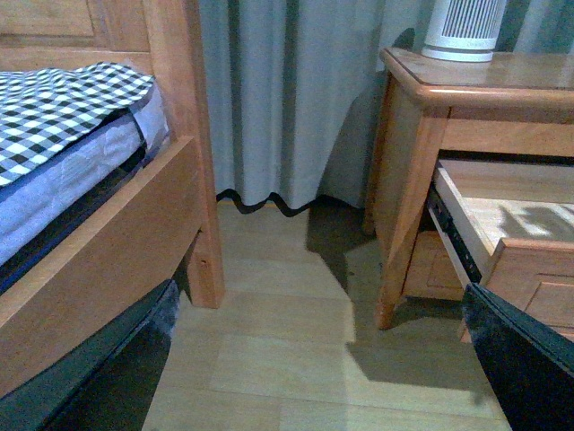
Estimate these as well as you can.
How much further from the camera does pixel (213, 312) appear to be than pixel (15, 102)?
Answer: Around 39.4 cm deeper.
Which of pixel (549, 264) or pixel (158, 109) is the shorter distance from the camera?
Answer: Pixel (549, 264) is closer.
What is the depth value of pixel (324, 221)?
Answer: Roughly 108.5 cm.
